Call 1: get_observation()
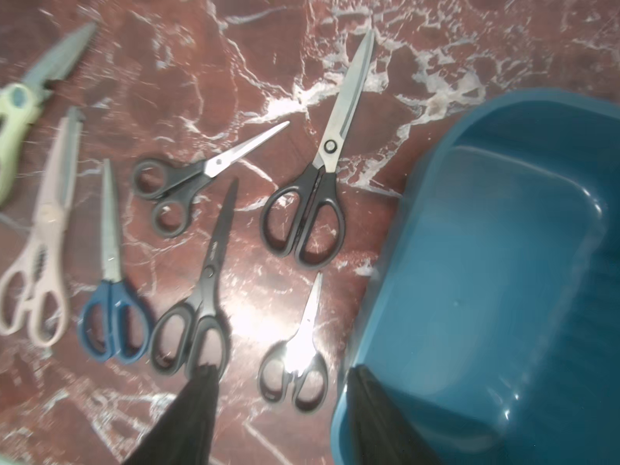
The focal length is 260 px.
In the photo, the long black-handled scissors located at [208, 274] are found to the left of the gripper.
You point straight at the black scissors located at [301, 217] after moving 0.015 m to the right and 0.000 m up.
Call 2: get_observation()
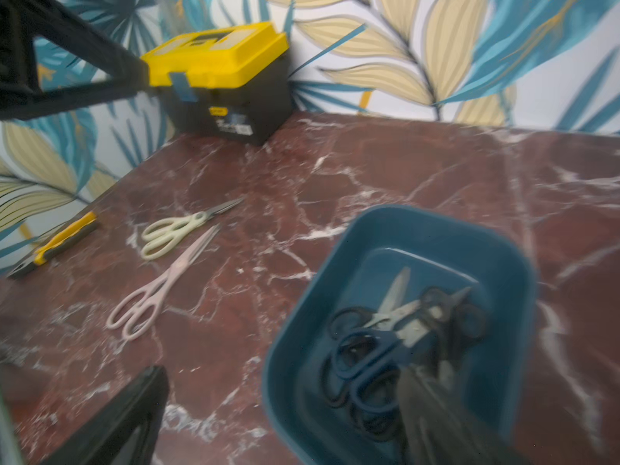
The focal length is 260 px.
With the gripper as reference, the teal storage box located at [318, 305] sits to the right.
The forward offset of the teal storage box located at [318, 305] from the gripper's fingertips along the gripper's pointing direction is 0.153 m.
